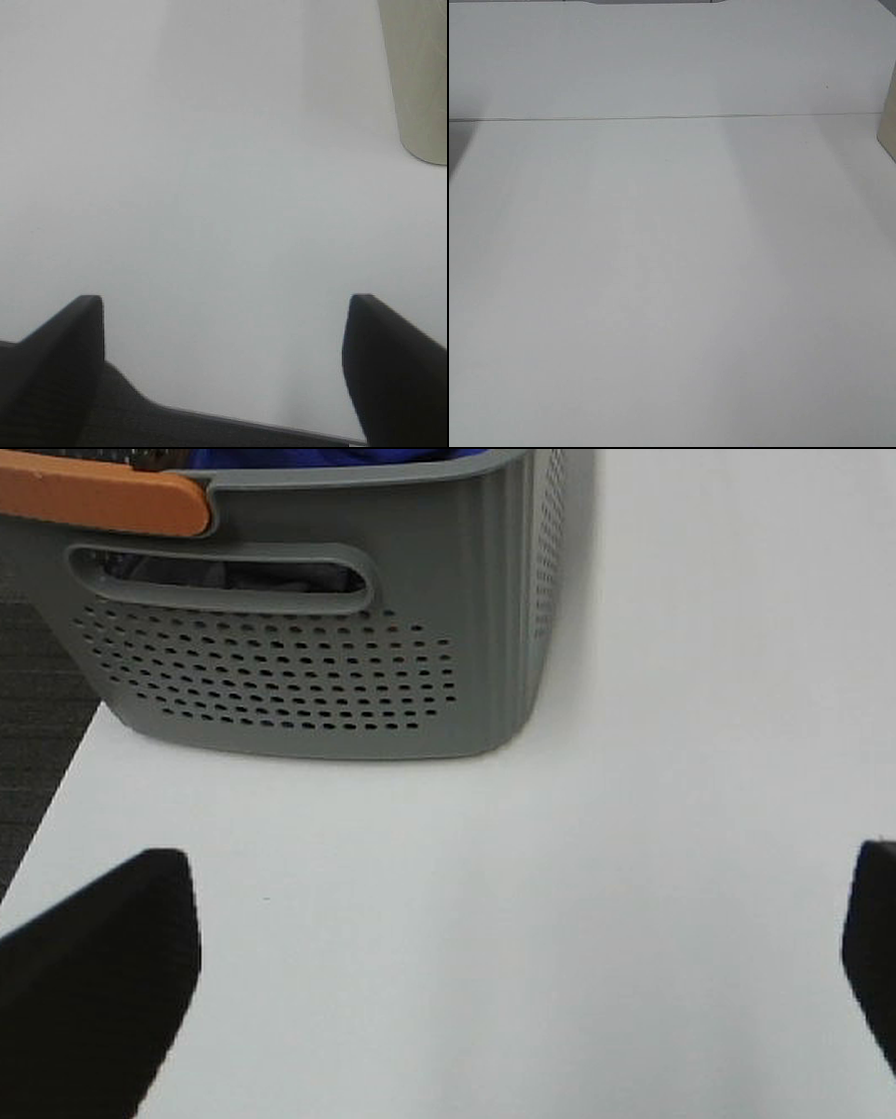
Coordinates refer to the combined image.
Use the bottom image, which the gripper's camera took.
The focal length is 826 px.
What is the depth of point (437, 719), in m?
0.402
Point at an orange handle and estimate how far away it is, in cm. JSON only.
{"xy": [94, 490], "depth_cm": 28.7}
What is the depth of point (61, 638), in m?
0.378
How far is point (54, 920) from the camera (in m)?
0.094
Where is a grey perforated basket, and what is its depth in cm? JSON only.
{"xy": [322, 642], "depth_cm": 35.5}
